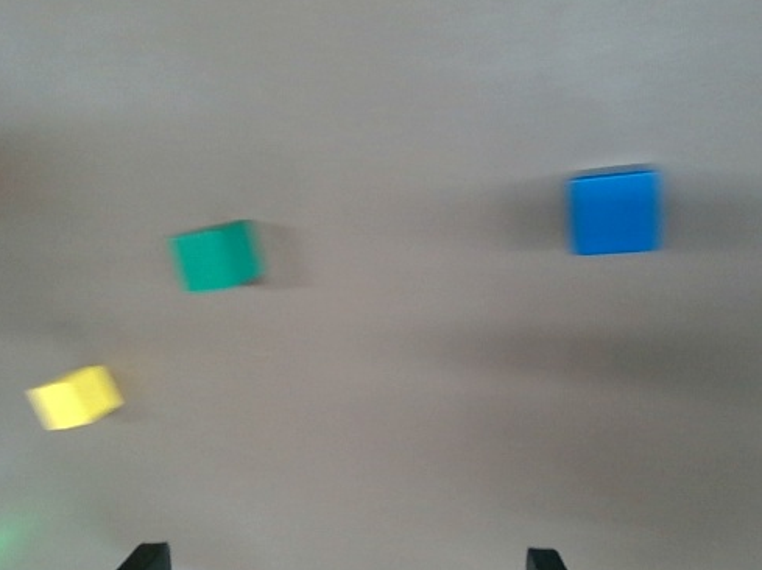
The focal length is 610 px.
Q: Packing a shelf left to right in the order shown in the photo, does the blue block near <616, 206> go in before or after the green block near <218, 256>?
A: After.
Q: If someone behind the camera can't find the blue block near <616, 206>, should I say check to the right or left of the green block near <218, 256>?
A: Right.
